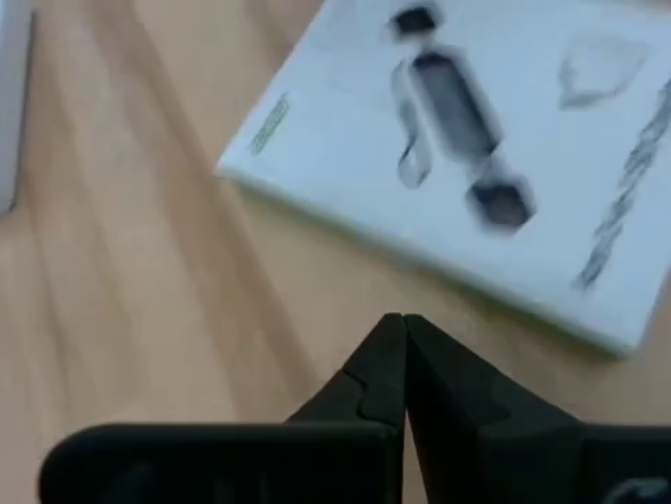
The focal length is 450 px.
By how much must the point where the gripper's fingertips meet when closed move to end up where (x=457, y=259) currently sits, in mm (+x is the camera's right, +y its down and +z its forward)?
(14, -17, 2)

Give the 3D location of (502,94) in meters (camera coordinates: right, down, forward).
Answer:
(0.047, -0.044, 0.123)

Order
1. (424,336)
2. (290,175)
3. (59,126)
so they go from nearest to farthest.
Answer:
(424,336), (290,175), (59,126)

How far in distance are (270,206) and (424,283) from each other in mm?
54

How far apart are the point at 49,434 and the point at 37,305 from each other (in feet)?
0.145

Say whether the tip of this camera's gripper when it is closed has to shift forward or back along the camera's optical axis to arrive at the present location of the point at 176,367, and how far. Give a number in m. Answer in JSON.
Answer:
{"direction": "forward", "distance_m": 0.021}

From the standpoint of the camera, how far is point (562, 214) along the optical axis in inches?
4.17

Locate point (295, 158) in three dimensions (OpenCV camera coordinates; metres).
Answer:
(-0.012, -0.028, 0.137)

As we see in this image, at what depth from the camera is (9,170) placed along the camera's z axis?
0.180 m

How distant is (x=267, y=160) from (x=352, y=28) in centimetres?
5.4

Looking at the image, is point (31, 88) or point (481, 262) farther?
point (31, 88)

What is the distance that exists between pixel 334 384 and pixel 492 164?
77 millimetres

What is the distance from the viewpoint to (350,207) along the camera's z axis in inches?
4.91

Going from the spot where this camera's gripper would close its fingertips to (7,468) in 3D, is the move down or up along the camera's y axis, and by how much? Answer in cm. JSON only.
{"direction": "down", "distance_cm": 4.4}

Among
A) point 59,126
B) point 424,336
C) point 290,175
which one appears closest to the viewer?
point 424,336

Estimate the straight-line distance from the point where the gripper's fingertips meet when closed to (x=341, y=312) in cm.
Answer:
1.8

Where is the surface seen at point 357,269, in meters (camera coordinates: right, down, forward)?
(0.006, 0.005, 0.122)

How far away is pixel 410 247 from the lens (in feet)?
0.380

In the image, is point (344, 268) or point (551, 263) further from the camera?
point (344, 268)

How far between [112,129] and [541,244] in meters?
0.160

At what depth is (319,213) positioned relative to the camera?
5.07 inches

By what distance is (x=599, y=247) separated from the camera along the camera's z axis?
101 millimetres

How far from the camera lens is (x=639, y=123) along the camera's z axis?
10.8 cm

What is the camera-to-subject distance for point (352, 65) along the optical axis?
0.144 m

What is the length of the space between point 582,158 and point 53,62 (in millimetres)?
221

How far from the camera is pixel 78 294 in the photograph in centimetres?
15.1

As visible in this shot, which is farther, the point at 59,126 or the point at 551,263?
the point at 59,126
